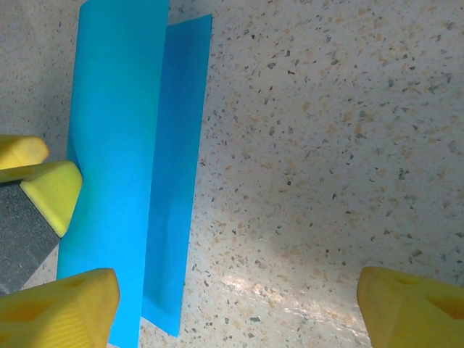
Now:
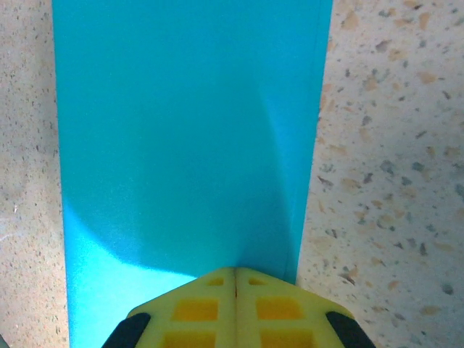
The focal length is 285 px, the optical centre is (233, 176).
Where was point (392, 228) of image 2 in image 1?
[216, 137]
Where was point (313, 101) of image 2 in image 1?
[190, 89]
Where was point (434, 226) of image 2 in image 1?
[228, 132]
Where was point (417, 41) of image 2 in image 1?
[222, 64]
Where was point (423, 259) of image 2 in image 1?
[226, 147]
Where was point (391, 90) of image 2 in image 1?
[215, 83]
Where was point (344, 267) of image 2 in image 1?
[201, 159]
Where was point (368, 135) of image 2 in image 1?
[208, 100]
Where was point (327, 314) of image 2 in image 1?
on the gripper
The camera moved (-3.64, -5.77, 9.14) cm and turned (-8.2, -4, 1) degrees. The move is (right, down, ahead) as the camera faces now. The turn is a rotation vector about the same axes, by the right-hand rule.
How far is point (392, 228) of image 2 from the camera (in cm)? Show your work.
In image 1: (216, 137)
Lens distortion: small
With the camera's turn undone = (216, 137) rotated by (8.2, 4, -1) degrees = (235, 95)
Shift in x = 235 - 392 = -157 px
Pixels from centre = 235 - 233 = 2 px
Depth = (focal length * move right - pixels from centre * move ahead) / shift = (285 * (-3.64) - 2 * 9.14) / (-157) = (-1037.4 - 18.28) / (-157) = -1055.68 / (-157) = 6.7 cm
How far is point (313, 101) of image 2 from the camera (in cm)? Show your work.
In image 1: (190, 89)
Lens distortion: small
With the camera's turn undone = (190, 89) rotated by (8.2, 4, -1) degrees = (206, 44)
Shift in x = 206 - 313 = -107 px
Pixels from centre = 206 - 233 = -27 px
Depth = (focal length * move right - pixels from centre * move ahead) / shift = (285 * (-3.64) - (-27) * 9.14) / (-107) = (-1037.4 - (-246.78)) / (-107) = -790.62 / (-107) = 7.4 cm
